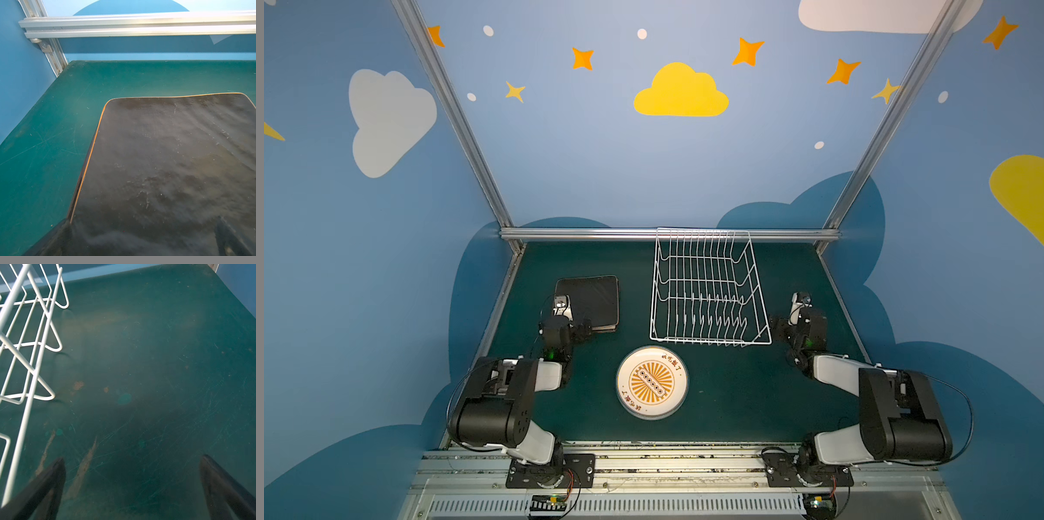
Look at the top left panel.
wrist-cam gripper alignment to the aluminium rail at pixel (161,21)	right 4.4 cm; up 16.1 cm
the aluminium rail at pixel (161,21) distance along gripper axis	29.4 cm
